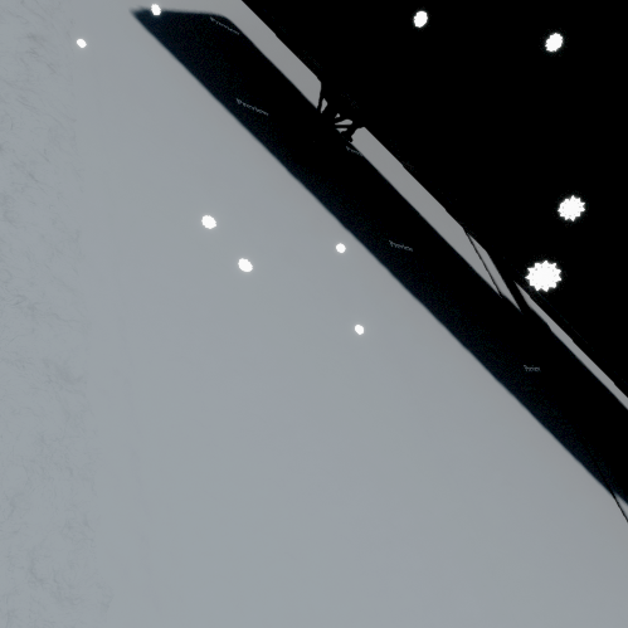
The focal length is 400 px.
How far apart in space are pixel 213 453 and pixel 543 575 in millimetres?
4680

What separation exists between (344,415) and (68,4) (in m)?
6.83

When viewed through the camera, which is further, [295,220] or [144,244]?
[295,220]

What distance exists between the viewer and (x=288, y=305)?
5.10 metres

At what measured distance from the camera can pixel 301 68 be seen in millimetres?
9712

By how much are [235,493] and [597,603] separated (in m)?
5.52

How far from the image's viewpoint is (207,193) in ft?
17.6

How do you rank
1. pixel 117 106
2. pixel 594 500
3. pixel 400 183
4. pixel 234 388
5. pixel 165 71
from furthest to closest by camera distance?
pixel 400 183
pixel 594 500
pixel 165 71
pixel 117 106
pixel 234 388

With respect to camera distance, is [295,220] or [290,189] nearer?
[295,220]

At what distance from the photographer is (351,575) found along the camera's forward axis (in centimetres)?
357

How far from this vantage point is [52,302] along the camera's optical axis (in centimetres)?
331

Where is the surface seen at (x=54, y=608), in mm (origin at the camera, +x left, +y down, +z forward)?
(1595, 1809, 2251)

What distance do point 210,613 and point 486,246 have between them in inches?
225

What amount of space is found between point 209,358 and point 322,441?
149cm

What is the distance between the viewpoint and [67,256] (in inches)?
145

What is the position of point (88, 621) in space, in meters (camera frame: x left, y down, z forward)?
(1.44, 1.97, 2.35)

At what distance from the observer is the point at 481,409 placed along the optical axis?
20.8 ft

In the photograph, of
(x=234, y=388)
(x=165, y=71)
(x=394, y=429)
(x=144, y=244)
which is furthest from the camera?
(x=165, y=71)

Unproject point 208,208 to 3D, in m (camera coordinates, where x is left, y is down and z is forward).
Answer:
(1.37, -1.34, 5.24)

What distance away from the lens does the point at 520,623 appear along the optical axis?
4417 mm

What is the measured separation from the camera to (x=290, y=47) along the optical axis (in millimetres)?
6028

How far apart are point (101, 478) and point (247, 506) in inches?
48.2
